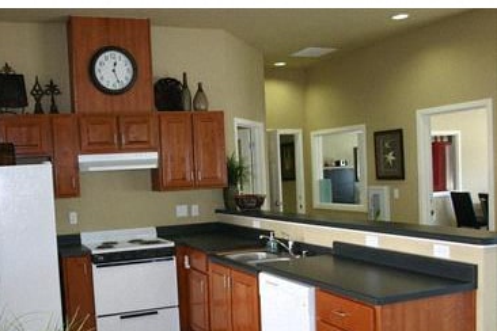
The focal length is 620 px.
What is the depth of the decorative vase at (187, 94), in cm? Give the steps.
Endpoints: (186, 72), (187, 111)
Physical size ≈ 33.7 cm
Size in the image = √((187 − 186)² + (111 − 72)²) = 39 px
Distance from the camera = focal length × physical size / size in the image = 620 × 33.7 / 39 = 535.7 cm
